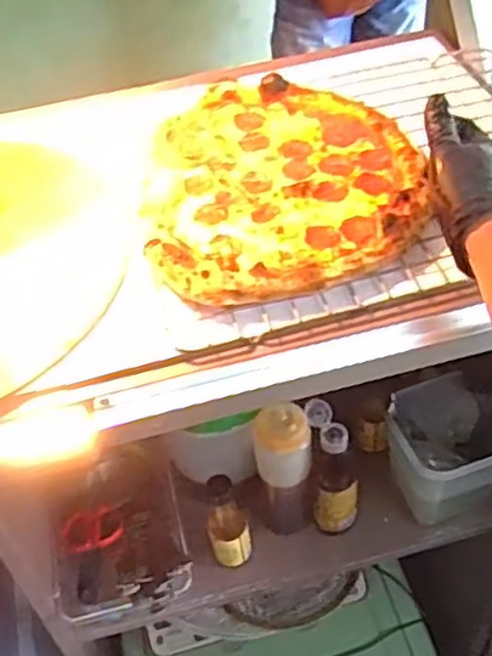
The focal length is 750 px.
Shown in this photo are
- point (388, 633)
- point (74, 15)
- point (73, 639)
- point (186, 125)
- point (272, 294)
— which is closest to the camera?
point (272, 294)

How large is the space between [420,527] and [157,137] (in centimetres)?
59.4

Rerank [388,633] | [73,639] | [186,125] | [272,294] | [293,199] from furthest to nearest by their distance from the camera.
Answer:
[388,633], [73,639], [186,125], [293,199], [272,294]

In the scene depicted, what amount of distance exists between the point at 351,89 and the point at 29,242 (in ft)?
1.360

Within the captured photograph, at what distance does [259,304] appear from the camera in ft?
2.028

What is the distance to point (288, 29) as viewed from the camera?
5.490 feet

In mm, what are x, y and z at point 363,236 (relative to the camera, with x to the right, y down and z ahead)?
(102, -79, 652)

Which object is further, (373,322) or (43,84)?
(43,84)

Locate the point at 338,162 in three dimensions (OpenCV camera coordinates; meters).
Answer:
(0.089, -0.160, 0.728)

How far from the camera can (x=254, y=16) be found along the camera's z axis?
198.8 cm

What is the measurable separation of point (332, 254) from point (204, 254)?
10.9 cm

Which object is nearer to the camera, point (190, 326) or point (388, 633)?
point (190, 326)

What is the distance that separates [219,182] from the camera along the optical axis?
0.721m

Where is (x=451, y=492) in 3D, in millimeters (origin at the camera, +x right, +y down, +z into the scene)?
(250, 200, 918)

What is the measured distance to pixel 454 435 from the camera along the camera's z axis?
0.973 meters

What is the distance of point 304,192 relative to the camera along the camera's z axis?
695 mm

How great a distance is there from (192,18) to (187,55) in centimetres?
9.7

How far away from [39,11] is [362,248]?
5.175 ft

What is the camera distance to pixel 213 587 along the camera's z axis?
0.959m

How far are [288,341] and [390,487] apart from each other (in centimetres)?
45.2

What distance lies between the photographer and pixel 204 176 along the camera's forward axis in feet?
2.385

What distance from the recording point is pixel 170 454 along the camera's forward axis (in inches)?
38.51
